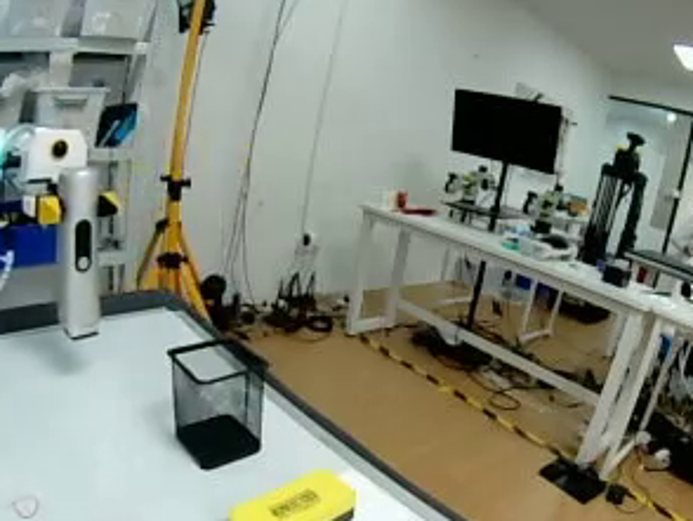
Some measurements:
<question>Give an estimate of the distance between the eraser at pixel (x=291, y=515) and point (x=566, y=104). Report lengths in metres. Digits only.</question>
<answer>5.19</answer>
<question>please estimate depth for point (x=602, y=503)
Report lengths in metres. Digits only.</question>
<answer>1.49</answer>
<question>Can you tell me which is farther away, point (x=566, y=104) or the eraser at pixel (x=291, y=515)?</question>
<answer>point (x=566, y=104)</answer>
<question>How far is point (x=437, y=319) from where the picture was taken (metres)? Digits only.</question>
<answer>2.72</answer>
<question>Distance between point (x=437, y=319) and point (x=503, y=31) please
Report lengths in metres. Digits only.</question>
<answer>2.64</answer>
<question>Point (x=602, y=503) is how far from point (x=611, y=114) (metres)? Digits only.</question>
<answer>5.02</answer>
